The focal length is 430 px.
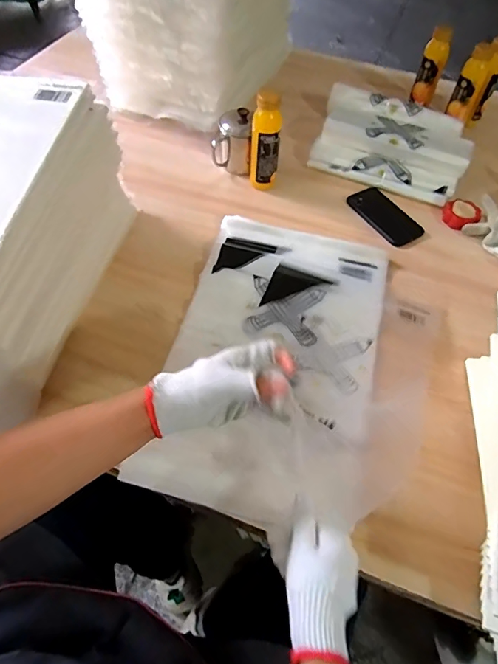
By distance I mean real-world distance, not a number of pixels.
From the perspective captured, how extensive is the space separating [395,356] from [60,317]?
1.553 feet

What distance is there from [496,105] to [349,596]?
3.784 feet

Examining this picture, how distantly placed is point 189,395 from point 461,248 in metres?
0.596

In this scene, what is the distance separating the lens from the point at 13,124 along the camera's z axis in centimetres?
49.8

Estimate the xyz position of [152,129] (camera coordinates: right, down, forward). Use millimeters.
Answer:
(-204, -430, 906)

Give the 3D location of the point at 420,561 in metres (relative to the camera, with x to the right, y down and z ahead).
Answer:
(0.196, 0.262, 0.493)

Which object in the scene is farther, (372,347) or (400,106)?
(400,106)

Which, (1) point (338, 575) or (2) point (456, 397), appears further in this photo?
(2) point (456, 397)

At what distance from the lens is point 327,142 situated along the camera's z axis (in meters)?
0.838

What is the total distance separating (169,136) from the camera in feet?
2.963

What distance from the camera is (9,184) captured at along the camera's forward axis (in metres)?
0.449

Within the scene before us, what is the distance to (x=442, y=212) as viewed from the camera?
0.791 m

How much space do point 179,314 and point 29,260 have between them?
24.8 cm

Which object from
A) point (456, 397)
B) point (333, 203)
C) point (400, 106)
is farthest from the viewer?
point (400, 106)

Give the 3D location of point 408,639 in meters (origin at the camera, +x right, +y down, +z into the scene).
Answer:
(0.414, 0.795, 1.118)

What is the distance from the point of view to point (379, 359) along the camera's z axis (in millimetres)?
644

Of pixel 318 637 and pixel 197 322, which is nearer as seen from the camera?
pixel 318 637

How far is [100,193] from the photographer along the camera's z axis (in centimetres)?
63.4

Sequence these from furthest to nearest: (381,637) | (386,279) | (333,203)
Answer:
(381,637)
(333,203)
(386,279)

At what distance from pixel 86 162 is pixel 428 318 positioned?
54.1 centimetres

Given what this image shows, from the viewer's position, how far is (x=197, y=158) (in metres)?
0.877

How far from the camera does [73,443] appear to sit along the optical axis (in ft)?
1.199

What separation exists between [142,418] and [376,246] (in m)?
0.536
